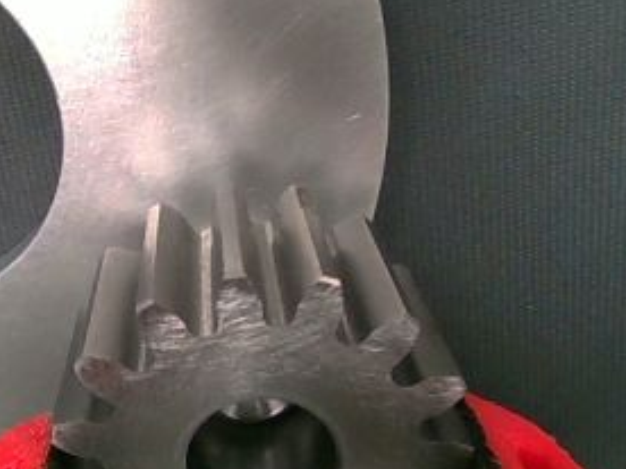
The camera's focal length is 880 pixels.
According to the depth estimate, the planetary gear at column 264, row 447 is nine centimetres from the camera.
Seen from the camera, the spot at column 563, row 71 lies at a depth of thirteen centimetres.
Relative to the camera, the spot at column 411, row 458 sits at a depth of nine centimetres.
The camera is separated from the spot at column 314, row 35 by eleven centimetres.
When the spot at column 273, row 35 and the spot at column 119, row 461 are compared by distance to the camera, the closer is the spot at column 119, row 461.
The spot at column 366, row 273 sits nine centimetres from the camera.
